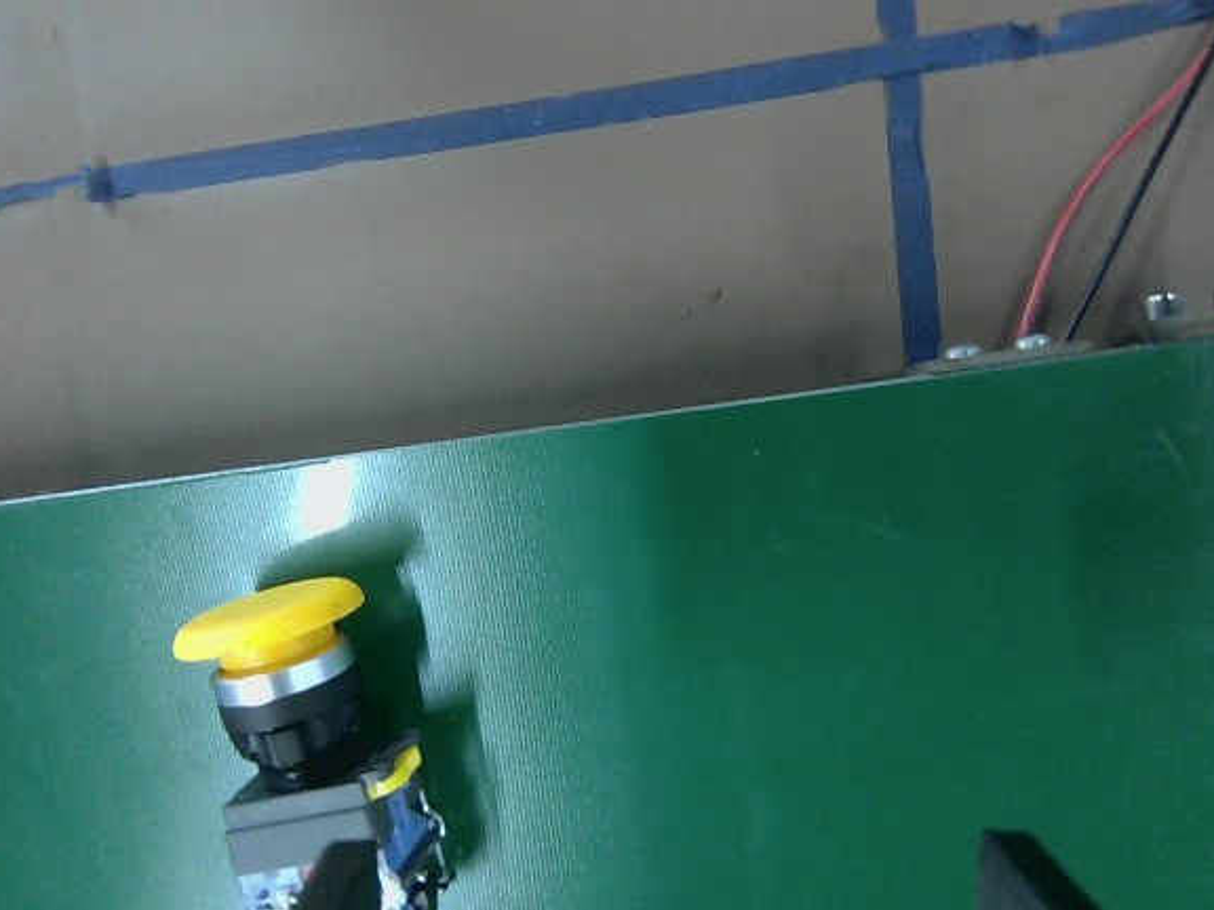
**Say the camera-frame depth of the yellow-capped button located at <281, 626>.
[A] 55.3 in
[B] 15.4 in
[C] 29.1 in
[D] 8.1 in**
D

